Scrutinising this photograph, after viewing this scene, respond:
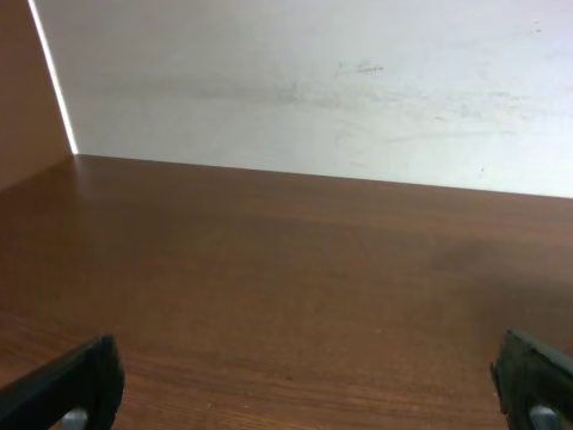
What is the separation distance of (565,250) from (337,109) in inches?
14.21

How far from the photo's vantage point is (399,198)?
1.851ft

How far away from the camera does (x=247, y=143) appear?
2.164ft

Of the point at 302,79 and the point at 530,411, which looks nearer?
the point at 530,411

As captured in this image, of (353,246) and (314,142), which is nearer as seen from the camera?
(353,246)

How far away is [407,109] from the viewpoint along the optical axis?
0.566m

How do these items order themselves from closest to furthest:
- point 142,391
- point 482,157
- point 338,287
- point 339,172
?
point 142,391 < point 338,287 < point 482,157 < point 339,172

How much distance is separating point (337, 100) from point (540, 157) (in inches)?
12.40

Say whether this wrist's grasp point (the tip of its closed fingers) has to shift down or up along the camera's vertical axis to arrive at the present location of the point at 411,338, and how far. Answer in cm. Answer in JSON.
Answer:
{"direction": "down", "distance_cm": 7.2}

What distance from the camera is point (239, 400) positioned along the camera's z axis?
0.282m

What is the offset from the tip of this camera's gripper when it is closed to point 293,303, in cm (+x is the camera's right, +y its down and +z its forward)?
(0.1, 5.1, 27.5)

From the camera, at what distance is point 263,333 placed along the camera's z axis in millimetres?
339

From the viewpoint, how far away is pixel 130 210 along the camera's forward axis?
1.818 ft

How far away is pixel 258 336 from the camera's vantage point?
0.336 meters

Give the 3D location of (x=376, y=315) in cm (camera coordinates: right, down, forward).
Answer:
(8.3, 9.3, 35.2)

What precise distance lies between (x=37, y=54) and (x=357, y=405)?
728 millimetres

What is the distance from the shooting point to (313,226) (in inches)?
19.65

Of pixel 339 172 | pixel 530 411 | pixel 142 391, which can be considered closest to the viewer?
pixel 530 411

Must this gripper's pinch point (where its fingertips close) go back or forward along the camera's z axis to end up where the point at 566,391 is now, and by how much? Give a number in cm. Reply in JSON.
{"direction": "back", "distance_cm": 2.8}

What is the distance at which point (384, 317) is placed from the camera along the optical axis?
13.78 inches

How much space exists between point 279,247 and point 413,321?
178 mm

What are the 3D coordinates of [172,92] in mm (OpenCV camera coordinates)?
(-186, -201, 650)

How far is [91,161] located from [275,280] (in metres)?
0.499

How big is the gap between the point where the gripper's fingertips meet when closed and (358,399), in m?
0.213

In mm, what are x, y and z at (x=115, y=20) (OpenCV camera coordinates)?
(-265, -301, 616)

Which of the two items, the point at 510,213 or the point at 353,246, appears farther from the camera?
the point at 510,213

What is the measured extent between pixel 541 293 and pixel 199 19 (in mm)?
571
